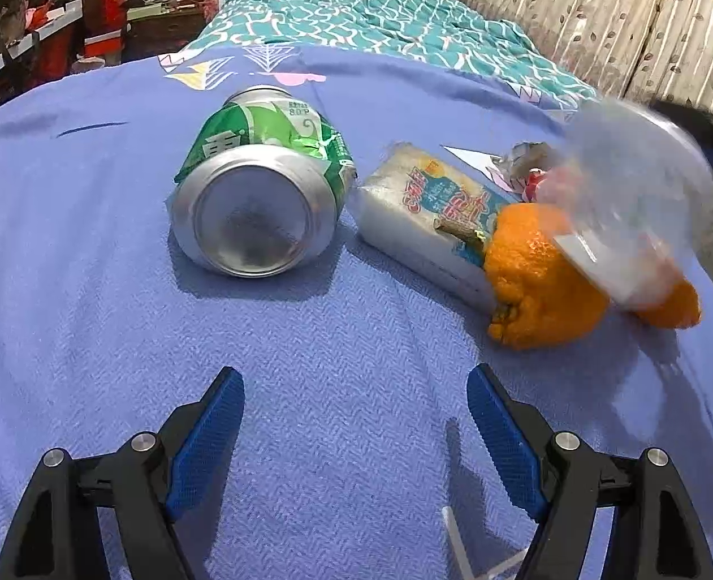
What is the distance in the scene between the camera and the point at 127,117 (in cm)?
22.9

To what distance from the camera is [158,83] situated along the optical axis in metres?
0.297

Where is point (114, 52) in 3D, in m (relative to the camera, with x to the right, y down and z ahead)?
(-1.228, -1.193, 1.118)

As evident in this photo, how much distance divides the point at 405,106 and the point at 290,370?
335 mm

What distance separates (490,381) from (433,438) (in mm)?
43

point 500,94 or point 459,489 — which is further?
point 500,94

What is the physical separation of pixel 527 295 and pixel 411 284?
0.195 feet

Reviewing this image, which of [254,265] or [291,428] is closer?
[291,428]

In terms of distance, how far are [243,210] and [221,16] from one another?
1131 millimetres

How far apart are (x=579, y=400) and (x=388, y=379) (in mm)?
109

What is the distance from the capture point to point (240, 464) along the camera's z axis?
4.23 inches

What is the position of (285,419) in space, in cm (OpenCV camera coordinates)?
(-2.7, 4.8, 12.2)

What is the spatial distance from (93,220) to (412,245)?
180 millimetres

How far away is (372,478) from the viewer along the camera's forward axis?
11.4 cm

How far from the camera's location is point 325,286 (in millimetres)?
163

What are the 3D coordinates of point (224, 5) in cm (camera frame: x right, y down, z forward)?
(-61.2, -130.8, 111.4)

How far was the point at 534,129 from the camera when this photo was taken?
43.6 centimetres

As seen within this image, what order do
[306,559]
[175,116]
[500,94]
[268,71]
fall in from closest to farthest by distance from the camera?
[306,559], [175,116], [268,71], [500,94]

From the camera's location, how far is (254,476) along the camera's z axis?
0.106m

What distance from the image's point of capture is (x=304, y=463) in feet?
0.371

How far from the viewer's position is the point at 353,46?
0.663 meters

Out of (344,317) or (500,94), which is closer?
(344,317)

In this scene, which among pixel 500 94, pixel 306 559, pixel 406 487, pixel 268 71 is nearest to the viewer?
pixel 306 559
